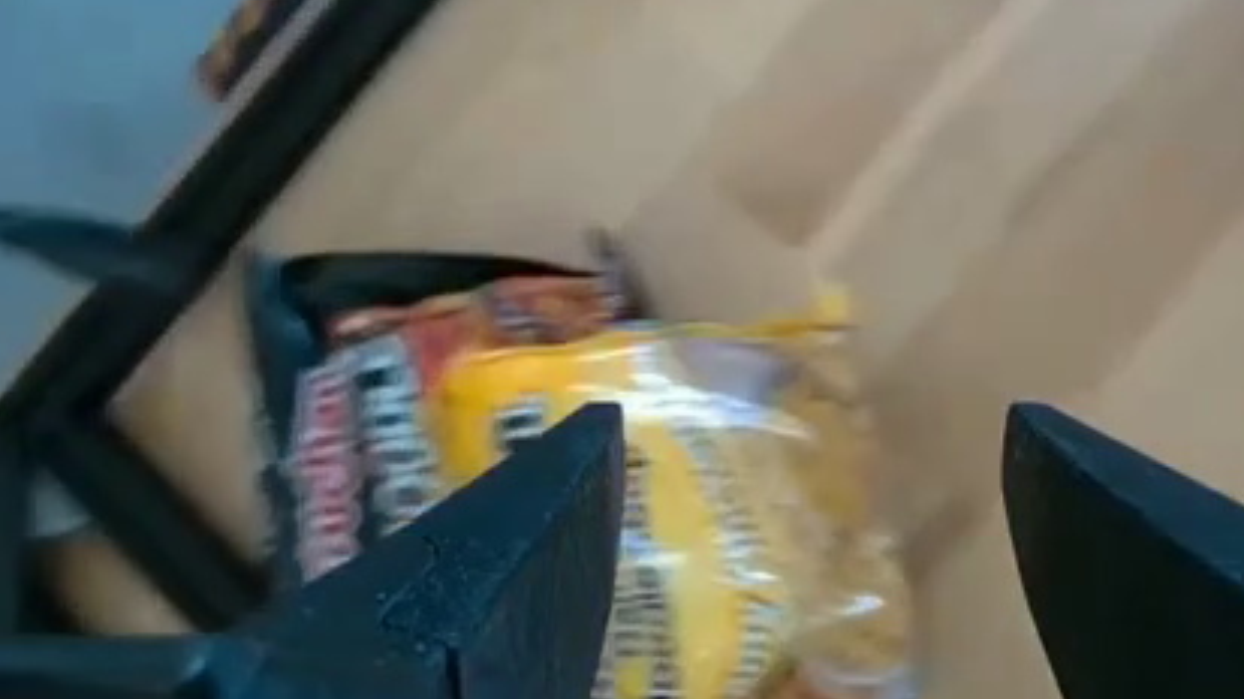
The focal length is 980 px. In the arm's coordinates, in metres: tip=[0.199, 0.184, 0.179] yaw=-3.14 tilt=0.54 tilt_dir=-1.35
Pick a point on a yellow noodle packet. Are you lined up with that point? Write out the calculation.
Yellow noodle packet: pixel (685, 546)
Where the gripper would land: (834, 440)
Offset right in the image ≈ -0.036 m
Offset up in the image ≈ -0.025 m
Image right, in the arm's axes = (cos(yaw), sin(yaw)) = (cos(-3.14), sin(-3.14)) = (-1.000, -0.002)
Image up, in the arm's axes = (-sin(yaw), cos(yaw)) = (0.002, -1.000)
Move = offset right × image right + offset up × image up = -0.036 × (-1.000, -0.002) + (-0.025) × (0.002, -1.000) = (0.036, 0.025) m
New position = tip + move = (0.199, 0.184) + (0.036, 0.025) = (0.235, 0.209) m
Length of the move = √(0.036² + 0.025²) = 0.044 m
Lined up (within 0.02 m)? 0.044 ≥ 0.02, so no
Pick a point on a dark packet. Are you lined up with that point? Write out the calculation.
Dark packet: pixel (365, 426)
Where the gripper would land: (834, 440)
Offset right in the image ≈ -0.128 m
Offset up in the image ≈ 0.004 m
Image right, in the arm's axes = (cos(yaw), sin(yaw)) = (cos(-3.14), sin(-3.14)) = (-1.000, -0.002)
Image up, in the arm's axes = (-sin(yaw), cos(yaw)) = (0.002, -1.000)
Move = offset right × image right + offset up × image up = -0.128 × (-1.000, -0.002) + 0.004 × (0.002, -1.000) = (0.128, -0.004) m
New position = tip + move = (0.199, 0.184) + (0.128, -0.004) = (0.327, 0.180) m
Length of the move = √(0.128² + (-0.004)²) = 0.128 m
Lined up (within 0.02 m)? 0.128 ≥ 0.02, so no
